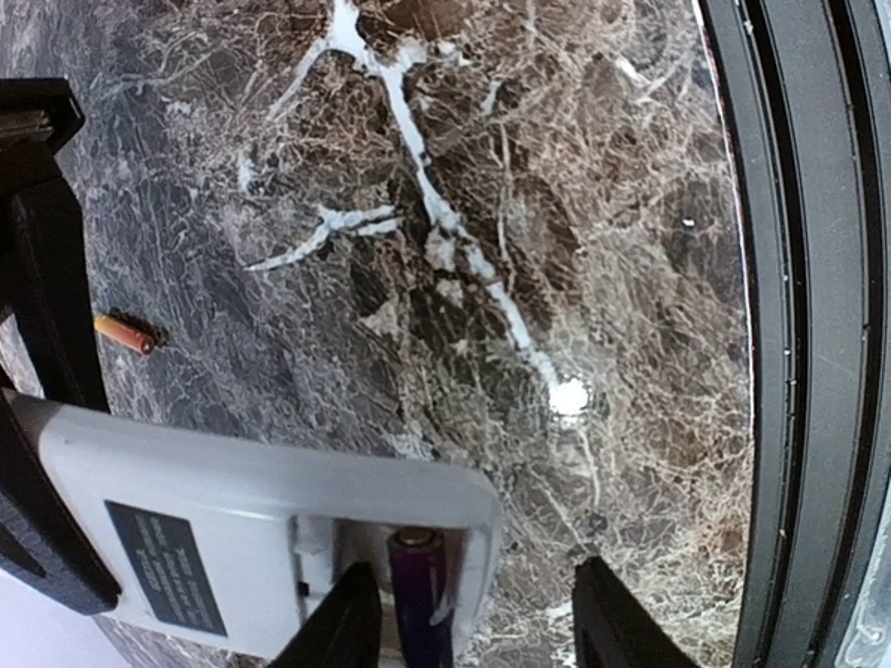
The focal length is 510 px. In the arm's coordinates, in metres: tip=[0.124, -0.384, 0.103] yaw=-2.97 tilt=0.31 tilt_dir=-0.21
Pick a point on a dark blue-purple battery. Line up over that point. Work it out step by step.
Dark blue-purple battery: at (418, 588)
Going straight down, the gripper lands at: (477, 583)
Offset right in the picture ≈ -0.006 m
Offset up in the picture ≈ 0.011 m
Picture right, in the arm's axes = (cos(yaw), sin(yaw)) = (cos(-2.97), sin(-2.97)) = (-0.985, -0.171)
Picture up, in the arm's axes = (-sin(yaw), cos(yaw)) = (0.171, -0.985)
Move = offset right × picture right + offset up × picture up = -0.006 × (-0.985, -0.171) + 0.011 × (0.171, -0.985) = (0.008, -0.010) m
Target = tip + move = (0.124, -0.384) + (0.008, -0.010) = (0.132, -0.394) m
Distance to move = √(0.008² + (-0.010)²) = 0.013 m
Lined up before moving (within 0.02 m)? 0.013 < 0.02, so yes
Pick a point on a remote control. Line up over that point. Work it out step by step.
Remote control: at (226, 495)
Going straight down, the gripper lands at: (477, 583)
Offset right in the picture ≈ -0.032 m
Offset up in the picture ≈ 0.034 m
Picture right, in the arm's axes = (cos(yaw), sin(yaw)) = (cos(-2.97), sin(-2.97)) = (-0.985, -0.171)
Picture up, in the arm's axes = (-sin(yaw), cos(yaw)) = (0.171, -0.985)
Move = offset right × picture right + offset up × picture up = -0.032 × (-0.985, -0.171) + 0.034 × (0.171, -0.985) = (0.037, -0.028) m
Target = tip + move = (0.124, -0.384) + (0.037, -0.028) = (0.161, -0.412) m
Distance to move = √(0.037² + (-0.028)²) = 0.046 m
Lined up before moving (within 0.02 m)? 0.046 ≥ 0.02, so no
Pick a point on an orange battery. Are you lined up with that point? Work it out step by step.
Orange battery: at (126, 336)
Going straight down, the gripper lands at: (477, 583)
Offset right in the picture ≈ -0.207 m
Offset up in the picture ≈ 0.004 m
Picture right, in the arm's axes = (cos(yaw), sin(yaw)) = (cos(-2.97), sin(-2.97)) = (-0.985, -0.171)
Picture up, in the arm's axes = (-sin(yaw), cos(yaw)) = (0.171, -0.985)
Move = offset right × picture right + offset up × picture up = -0.207 × (-0.985, -0.171) + 0.004 × (0.171, -0.985) = (0.205, 0.031) m
Target = tip + move = (0.124, -0.384) + (0.205, 0.031) = (0.329, -0.353) m
Distance to move = √(0.205² + 0.031²) = 0.207 m
Lined up (within 0.02 m)? 0.207 ≥ 0.02, so no
